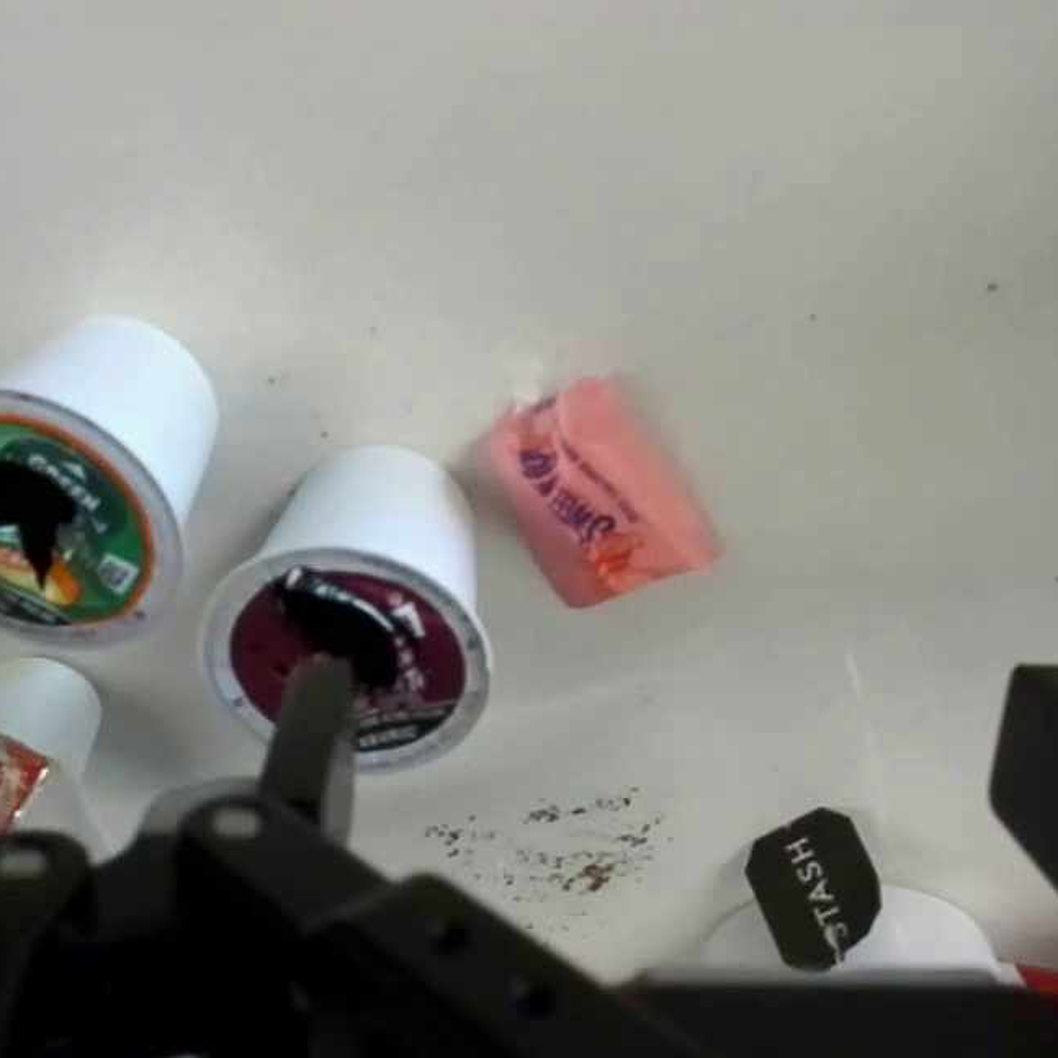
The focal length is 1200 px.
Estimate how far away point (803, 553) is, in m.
0.233
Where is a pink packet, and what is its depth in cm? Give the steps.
Position in the image: (602, 491)
Edge pixels: (522, 540), (668, 454)
Size in pixels = √((668 − 522)² + (540 − 454)²) = 169 px
True size ≈ 3.2 cm
Depth = focal length × true size ÷ size in pixels = 1200 × 3.2 ÷ 169 = 22.7 cm
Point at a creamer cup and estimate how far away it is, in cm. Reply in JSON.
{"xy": [38, 712], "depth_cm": 25.7}
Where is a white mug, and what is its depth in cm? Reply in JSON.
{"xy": [929, 937], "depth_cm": 27.6}
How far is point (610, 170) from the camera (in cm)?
19.4
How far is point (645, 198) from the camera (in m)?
0.196
